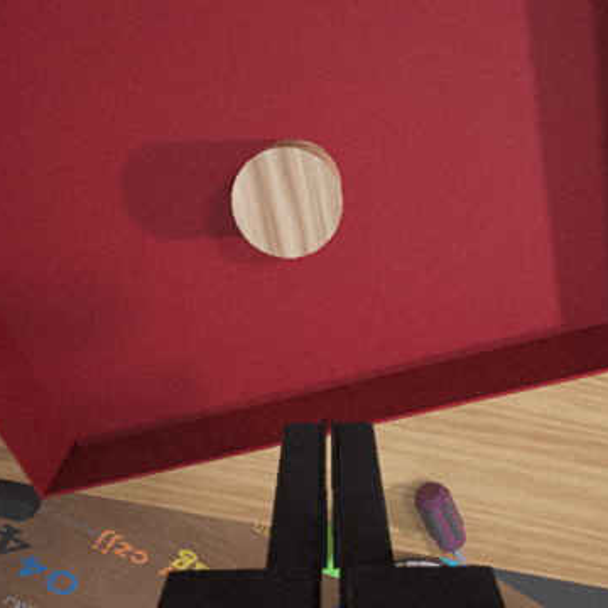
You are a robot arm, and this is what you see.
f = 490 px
[request] Check whether the screwdriver sits less than 0.1 metres away from the jaw tips. Return a boolean.
[reply] false
[request] Is the closest approach of the TCP's axis to the cylinder near (287, 198) within 0.05 metres? Return a boolean.
[reply] true
[request] How far does the arm still need to advance before the fingertips are even with the cylinder near (287, 198)? (in m)
[reply] approximately 0.100 metres
[request] how far do I still have to push forward to be even with the plug
(in m)
[reply] approximately 0.133 metres
[request] Does the tray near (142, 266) lie closer than 0.099 metres to the tips of the claw? Return a boolean.
[reply] false
[request] Before grasping the plug, what lateral and vertical alignment move is needed? (in m)
[reply] left by 0.183 metres and down by 0.142 metres
[request] Determine if the surface at (575, 517) is positioned left of the end effector. Return a boolean.
[reply] false
